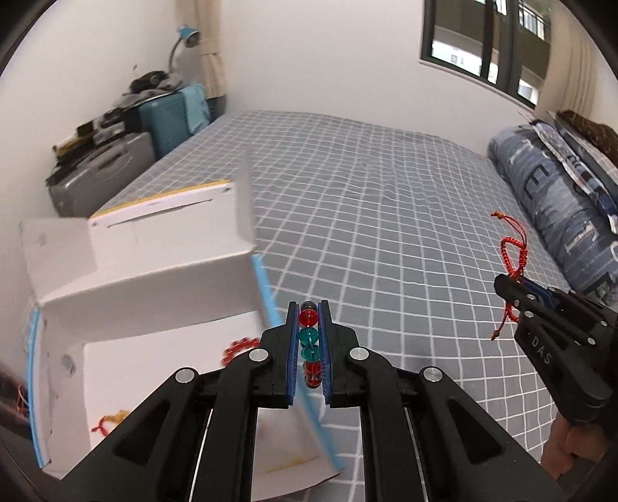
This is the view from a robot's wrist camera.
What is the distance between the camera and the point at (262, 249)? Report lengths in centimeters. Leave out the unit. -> 43.8
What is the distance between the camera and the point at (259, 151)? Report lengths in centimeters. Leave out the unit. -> 79.9
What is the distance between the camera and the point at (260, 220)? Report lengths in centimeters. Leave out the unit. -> 51.0
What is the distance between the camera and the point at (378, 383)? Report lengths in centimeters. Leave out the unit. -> 6.2
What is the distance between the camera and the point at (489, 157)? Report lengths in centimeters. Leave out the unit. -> 89.7
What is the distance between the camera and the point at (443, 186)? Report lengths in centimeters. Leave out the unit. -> 72.0
